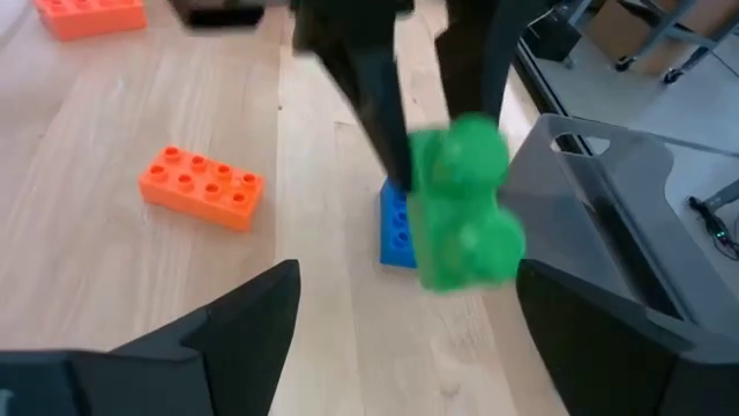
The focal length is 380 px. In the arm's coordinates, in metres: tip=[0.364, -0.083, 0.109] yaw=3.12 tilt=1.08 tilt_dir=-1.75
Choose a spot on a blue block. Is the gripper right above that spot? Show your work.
Blue block: at (396, 225)
Spot straight below the gripper: (326, 383)
Offset right in the image ≈ 0.034 m
Offset up in the image ≈ 0.096 m
Image right, in the arm's axes = (cos(yaw), sin(yaw)) = (cos(3.12), sin(3.12)) = (-1.000, 0.022)
Image up, in the arm's axes = (-sin(yaw), cos(yaw)) = (-0.022, -1.000)
Move = offset right * image right + offset up * image up = 0.034 * (-1.000, 0.022) + 0.096 * (-0.022, -1.000) = (-0.036, -0.095) m
New position = tip + move = (0.364, -0.083) + (-0.036, -0.095) = (0.328, -0.178) m
Length of the move = sqrt((-0.036)^2 + (-0.095)^2) = 0.102 m
Lined up (within 0.02 m)? 0.102 >= 0.02, so no
